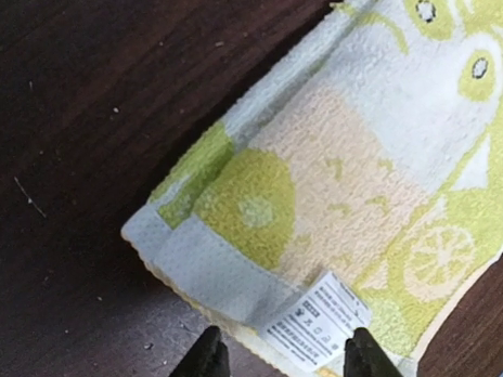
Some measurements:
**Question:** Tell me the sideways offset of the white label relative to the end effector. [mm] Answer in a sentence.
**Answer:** Compared with the fingertips, the white label sits off to the side by 9 millimetres to the right.

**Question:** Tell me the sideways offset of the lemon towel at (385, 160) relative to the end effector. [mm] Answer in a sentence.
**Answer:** Compared with the fingertips, the lemon towel sits off to the side by 34 millimetres to the right.

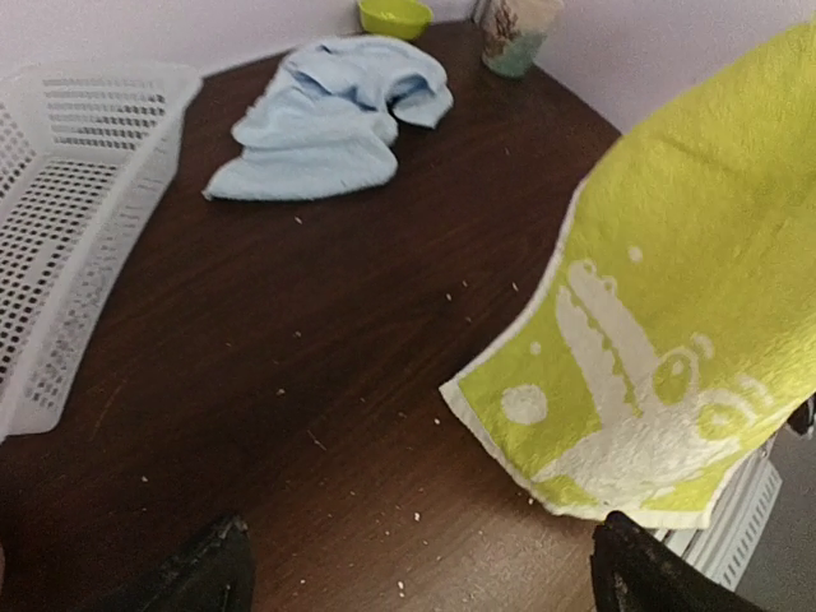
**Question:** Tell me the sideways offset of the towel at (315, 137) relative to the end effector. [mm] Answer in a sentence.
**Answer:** Compared with the fingertips, the towel at (315, 137) sits off to the side by 101 millimetres to the left.

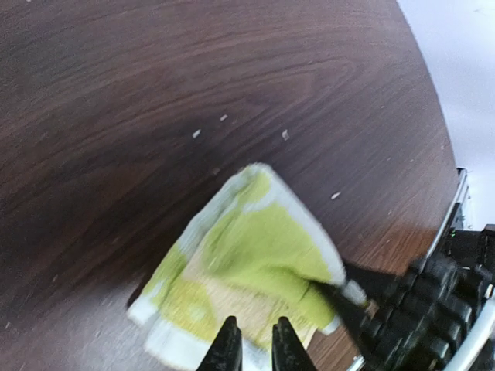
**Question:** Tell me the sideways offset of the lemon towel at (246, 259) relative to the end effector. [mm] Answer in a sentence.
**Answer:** Compared with the fingertips, the lemon towel sits off to the side by 5 millimetres to the left.

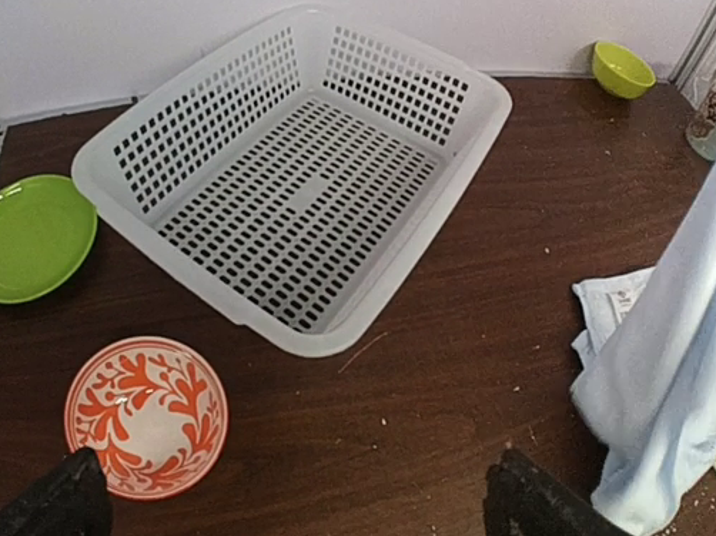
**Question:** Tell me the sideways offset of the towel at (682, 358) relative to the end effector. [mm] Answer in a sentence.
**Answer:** Compared with the fingertips, the towel at (682, 358) sits off to the side by 243 millimetres to the right.

